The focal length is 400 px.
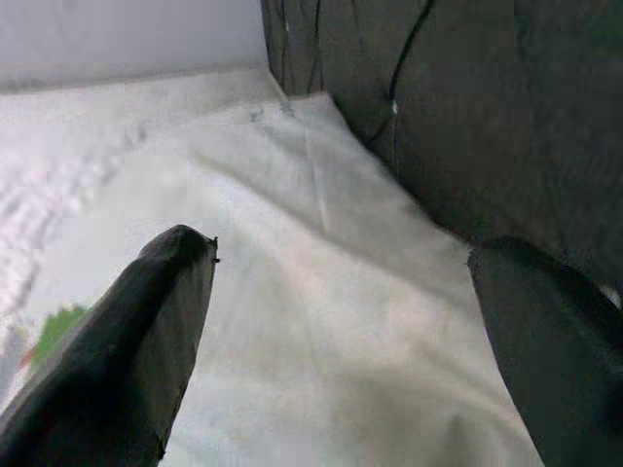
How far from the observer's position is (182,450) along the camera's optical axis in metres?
0.138

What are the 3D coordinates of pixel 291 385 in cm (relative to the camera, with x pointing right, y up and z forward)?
(-0.8, -5.8, 14.7)

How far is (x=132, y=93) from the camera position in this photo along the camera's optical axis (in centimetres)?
105.8

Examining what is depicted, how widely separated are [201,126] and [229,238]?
0.604 ft

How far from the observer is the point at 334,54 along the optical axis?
0.489m

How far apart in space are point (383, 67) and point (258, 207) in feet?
0.664

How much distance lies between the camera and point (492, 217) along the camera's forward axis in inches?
9.30

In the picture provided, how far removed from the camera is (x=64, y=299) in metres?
0.219

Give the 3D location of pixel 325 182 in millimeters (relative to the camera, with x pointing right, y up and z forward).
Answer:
(8, 31, 257)

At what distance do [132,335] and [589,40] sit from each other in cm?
18.8

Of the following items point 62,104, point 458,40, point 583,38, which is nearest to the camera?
point 583,38

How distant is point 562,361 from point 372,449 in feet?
0.261

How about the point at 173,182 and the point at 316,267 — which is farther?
the point at 173,182

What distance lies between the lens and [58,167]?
71.0cm

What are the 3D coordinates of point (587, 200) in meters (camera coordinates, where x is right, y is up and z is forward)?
(0.117, 0.013, 0.169)

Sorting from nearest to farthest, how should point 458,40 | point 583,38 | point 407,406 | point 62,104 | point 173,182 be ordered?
point 407,406 → point 583,38 → point 458,40 → point 173,182 → point 62,104

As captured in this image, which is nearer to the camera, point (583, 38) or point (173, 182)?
point (583, 38)

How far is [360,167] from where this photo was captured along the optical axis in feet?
0.966

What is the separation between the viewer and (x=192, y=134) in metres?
0.347

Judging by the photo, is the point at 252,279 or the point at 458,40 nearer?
the point at 252,279

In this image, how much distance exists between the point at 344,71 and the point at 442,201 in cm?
24.3

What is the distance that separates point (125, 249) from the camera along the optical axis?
0.229 m

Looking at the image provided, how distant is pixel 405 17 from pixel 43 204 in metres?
0.584
